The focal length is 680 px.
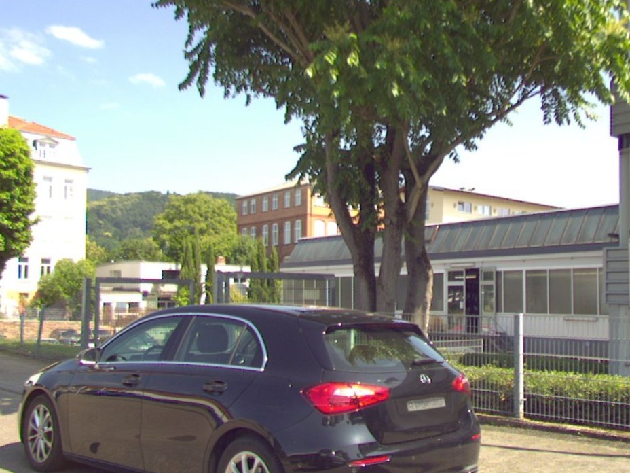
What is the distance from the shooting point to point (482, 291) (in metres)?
32.5

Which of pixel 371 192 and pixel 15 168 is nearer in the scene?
pixel 371 192

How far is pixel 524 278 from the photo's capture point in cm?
3054

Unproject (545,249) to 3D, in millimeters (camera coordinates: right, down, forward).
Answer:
(10646, 594, 30312)

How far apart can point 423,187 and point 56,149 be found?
62991 mm

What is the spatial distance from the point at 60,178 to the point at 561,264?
5132 centimetres

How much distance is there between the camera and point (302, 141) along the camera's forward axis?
11512 mm

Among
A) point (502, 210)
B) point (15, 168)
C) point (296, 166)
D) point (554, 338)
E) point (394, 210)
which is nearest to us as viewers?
point (394, 210)

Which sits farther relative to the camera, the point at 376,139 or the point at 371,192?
the point at 371,192

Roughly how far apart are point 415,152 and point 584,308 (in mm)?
20998

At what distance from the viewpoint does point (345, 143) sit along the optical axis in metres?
10.2

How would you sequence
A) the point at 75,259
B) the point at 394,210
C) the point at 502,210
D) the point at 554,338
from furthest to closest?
the point at 502,210
the point at 75,259
the point at 554,338
the point at 394,210

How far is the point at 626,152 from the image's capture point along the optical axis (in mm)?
12544

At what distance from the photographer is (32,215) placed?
64.8ft

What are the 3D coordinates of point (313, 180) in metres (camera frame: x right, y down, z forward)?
(0.00, -0.95, 11.93)

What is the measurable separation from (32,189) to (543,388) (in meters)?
16.1

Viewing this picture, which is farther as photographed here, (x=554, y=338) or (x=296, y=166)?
(x=554, y=338)

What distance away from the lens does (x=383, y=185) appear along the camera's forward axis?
12.1 metres

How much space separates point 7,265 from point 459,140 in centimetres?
1426

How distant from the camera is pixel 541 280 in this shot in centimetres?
2976

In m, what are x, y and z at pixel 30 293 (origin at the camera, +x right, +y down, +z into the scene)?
(-25.59, 5.14, 63.79)

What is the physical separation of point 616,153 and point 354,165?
5.20m

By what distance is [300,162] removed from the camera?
40.3ft
